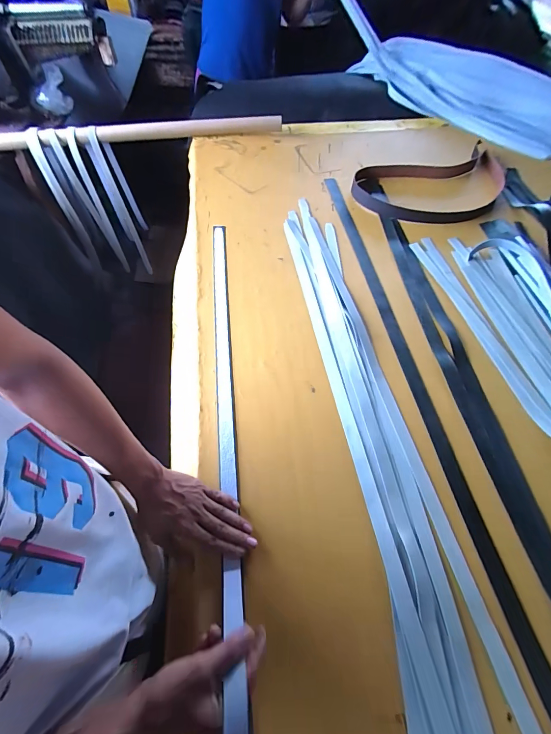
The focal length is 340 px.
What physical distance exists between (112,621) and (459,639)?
410 millimetres

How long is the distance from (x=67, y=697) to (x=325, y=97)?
150.9 centimetres

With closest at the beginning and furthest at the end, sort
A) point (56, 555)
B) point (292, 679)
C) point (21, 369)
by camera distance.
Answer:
point (56, 555), point (21, 369), point (292, 679)

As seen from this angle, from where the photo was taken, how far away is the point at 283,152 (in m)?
1.03

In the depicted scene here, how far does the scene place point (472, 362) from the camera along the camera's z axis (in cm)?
66.1

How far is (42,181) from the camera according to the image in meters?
1.13

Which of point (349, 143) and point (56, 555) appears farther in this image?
point (349, 143)

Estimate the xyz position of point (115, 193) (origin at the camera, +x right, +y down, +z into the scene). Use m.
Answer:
(-0.573, -0.624, 1.215)

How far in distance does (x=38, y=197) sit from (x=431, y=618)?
153.3cm

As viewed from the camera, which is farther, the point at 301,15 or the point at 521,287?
the point at 301,15

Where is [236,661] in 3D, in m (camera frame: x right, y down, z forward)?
(-0.040, 0.304, 0.351)

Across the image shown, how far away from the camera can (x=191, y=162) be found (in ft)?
3.42

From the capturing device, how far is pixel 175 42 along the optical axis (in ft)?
4.83

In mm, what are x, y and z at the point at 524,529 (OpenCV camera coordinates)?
(384, 251, 522)

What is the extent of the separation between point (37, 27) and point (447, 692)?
6.008ft

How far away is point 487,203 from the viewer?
874 millimetres

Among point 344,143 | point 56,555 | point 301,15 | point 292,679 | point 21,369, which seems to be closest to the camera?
point 56,555

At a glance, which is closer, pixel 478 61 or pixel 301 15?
pixel 478 61

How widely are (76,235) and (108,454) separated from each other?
1167mm

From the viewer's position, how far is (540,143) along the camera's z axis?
107.6cm

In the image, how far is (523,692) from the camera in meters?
0.41

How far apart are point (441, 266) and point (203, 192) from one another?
0.64 metres

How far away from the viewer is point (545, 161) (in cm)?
106.5
